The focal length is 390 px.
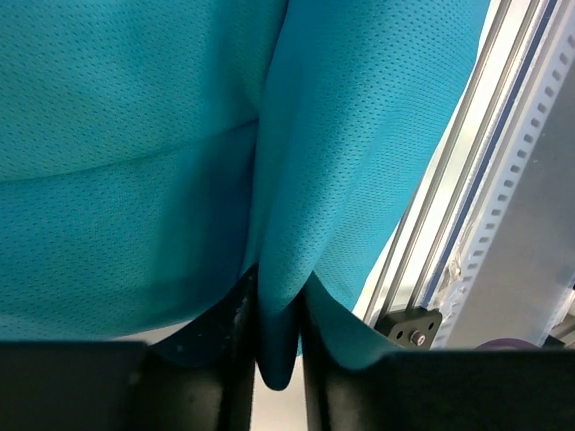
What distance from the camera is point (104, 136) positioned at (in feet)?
0.309

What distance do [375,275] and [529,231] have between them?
0.216 meters

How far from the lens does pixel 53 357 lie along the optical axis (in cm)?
3.3

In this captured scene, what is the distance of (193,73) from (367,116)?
0.048 metres

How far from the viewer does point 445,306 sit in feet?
0.963

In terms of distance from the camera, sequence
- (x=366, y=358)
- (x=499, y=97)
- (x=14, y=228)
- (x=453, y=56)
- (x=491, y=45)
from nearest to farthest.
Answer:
(x=366, y=358) → (x=14, y=228) → (x=453, y=56) → (x=491, y=45) → (x=499, y=97)

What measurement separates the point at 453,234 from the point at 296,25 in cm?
20.0

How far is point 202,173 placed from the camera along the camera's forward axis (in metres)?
0.120

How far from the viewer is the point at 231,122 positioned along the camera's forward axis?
0.394 feet

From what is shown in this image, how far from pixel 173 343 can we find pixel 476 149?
22.2 cm

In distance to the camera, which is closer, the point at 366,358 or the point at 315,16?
the point at 366,358

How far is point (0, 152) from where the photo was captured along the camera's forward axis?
82 mm

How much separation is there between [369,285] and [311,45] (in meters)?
0.154

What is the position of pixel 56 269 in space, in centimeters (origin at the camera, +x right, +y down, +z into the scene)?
(-5.9, 1.4, 9.8)

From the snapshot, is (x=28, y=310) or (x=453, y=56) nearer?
(x=28, y=310)

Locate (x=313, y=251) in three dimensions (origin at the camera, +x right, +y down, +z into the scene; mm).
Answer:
(7, 10, 107)

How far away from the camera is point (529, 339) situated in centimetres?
52.8

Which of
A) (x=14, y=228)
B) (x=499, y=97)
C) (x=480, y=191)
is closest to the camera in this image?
(x=14, y=228)

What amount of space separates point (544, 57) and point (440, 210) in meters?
0.117

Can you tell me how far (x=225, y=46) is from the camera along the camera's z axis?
109mm

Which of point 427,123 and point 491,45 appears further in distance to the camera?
point 491,45

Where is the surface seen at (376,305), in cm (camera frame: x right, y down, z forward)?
(5.4, 5.5, 23.7)

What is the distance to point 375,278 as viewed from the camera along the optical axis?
0.224 m
